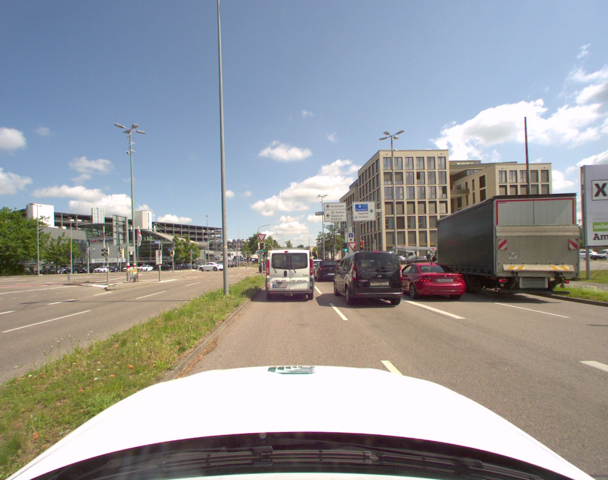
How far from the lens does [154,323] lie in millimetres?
6092

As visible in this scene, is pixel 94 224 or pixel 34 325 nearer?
pixel 34 325

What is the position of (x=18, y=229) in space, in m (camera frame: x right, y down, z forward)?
(-53.58, -1.89, 51.13)

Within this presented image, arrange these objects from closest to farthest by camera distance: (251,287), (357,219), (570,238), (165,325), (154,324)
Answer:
1. (165,325)
2. (154,324)
3. (570,238)
4. (251,287)
5. (357,219)

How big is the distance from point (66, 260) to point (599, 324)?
67.0m

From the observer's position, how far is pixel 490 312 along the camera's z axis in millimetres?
8318

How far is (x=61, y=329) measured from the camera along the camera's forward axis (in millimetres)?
6627

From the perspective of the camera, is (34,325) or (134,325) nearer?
(134,325)

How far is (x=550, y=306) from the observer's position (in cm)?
945

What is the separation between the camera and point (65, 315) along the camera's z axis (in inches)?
337

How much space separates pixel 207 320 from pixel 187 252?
169 ft

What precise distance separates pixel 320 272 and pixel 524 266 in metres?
11.6

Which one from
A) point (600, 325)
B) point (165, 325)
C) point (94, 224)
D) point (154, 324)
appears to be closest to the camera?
point (165, 325)

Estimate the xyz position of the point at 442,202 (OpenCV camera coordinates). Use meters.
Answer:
(32.90, -8.68, 72.19)

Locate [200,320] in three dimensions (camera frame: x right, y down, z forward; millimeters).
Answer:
(-2269, 1746, 6094)

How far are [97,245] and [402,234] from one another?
74.2 m

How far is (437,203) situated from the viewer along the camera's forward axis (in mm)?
71564

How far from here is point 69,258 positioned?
50.9 meters

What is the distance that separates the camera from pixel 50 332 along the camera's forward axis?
20.5 ft

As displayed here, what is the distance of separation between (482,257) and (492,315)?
4.14 metres

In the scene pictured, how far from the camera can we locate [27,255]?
4951 cm

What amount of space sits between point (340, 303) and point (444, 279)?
395 cm

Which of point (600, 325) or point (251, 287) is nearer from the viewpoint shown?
point (600, 325)
